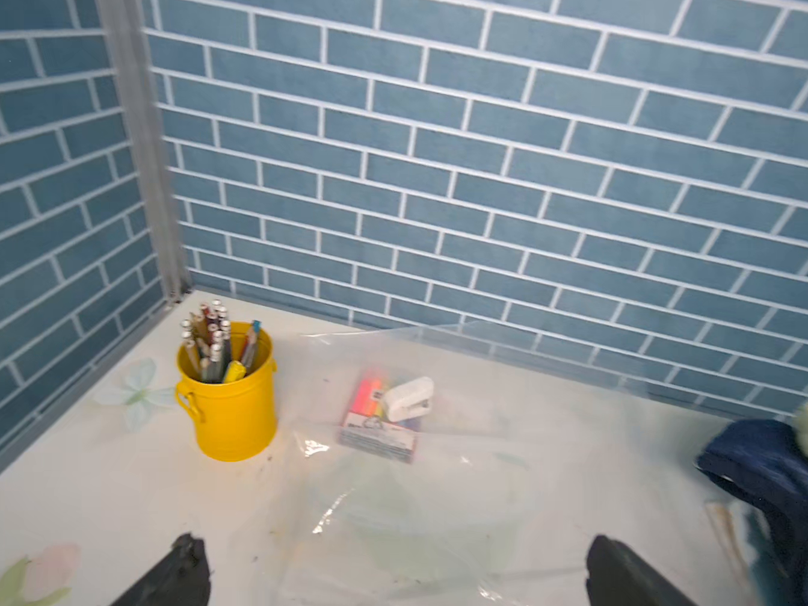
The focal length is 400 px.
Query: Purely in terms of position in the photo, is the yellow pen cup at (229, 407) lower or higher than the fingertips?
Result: The yellow pen cup at (229, 407) is higher in the photo.
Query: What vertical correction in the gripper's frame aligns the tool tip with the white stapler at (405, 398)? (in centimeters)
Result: The gripper's vertical error to the white stapler at (405, 398), expressed in its own frame, is 24.6 cm down.
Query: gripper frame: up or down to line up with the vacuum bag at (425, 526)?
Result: For pointing at the vacuum bag at (425, 526), the required vertical shift in the gripper's frame is down.
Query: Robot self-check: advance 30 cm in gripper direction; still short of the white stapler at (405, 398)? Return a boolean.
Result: true
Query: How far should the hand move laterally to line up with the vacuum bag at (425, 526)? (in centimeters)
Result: About 2.9 cm right, I think.
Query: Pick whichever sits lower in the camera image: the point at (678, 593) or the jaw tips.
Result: The point at (678, 593) is lower in the camera image.
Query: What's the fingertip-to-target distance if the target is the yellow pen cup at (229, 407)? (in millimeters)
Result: Distance is 351 mm.
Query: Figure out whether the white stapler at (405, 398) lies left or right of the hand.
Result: Hmm, right.
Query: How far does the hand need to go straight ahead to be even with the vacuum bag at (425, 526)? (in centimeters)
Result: That'd be 22.1 cm.
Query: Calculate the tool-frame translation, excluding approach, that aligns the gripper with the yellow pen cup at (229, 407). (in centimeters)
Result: Move the gripper 16.7 cm left and 16.9 cm down.
